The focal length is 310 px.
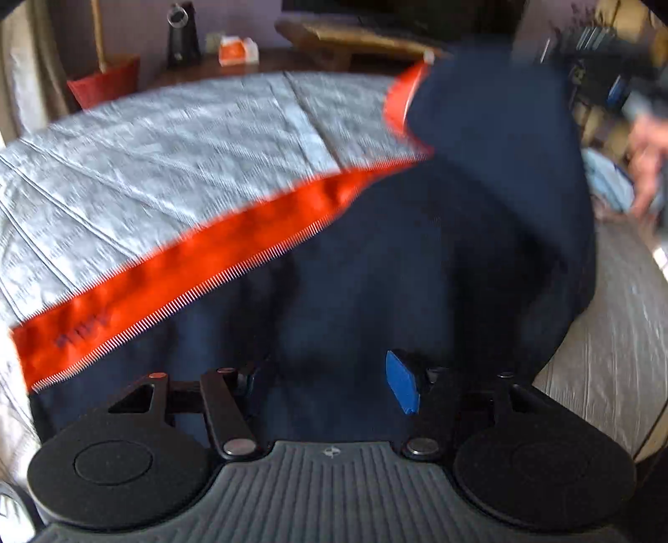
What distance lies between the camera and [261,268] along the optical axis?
0.19 metres

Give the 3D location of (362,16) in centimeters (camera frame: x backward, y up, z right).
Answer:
(-75.7, 89.5, 10.1)

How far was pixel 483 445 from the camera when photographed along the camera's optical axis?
55mm

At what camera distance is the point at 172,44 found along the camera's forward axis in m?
0.65

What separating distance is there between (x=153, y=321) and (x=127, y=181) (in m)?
0.15

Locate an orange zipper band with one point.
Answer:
(188, 267)

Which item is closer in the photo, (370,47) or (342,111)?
(342,111)

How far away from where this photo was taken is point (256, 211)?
217 mm

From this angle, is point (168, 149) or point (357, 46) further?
point (357, 46)

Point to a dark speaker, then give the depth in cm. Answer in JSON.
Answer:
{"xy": [182, 35], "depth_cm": 64.2}

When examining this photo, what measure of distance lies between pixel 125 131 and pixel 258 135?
6.73 inches

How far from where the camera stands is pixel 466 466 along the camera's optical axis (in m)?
0.05

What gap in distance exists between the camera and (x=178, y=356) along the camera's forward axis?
0.15 meters

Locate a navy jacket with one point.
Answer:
(439,250)

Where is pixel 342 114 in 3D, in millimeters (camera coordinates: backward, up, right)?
(-330, 196, 12)

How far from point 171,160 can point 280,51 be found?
0.91 m

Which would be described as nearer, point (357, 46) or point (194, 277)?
point (194, 277)

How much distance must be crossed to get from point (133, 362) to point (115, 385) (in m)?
0.02

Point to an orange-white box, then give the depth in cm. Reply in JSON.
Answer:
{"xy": [237, 50], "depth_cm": 71.6}

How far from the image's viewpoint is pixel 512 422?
0.198 feet

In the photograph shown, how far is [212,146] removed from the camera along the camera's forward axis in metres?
0.26

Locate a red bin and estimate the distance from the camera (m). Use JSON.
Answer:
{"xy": [104, 82], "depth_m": 0.517}

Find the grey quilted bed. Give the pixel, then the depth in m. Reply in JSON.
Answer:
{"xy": [166, 138], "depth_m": 0.263}
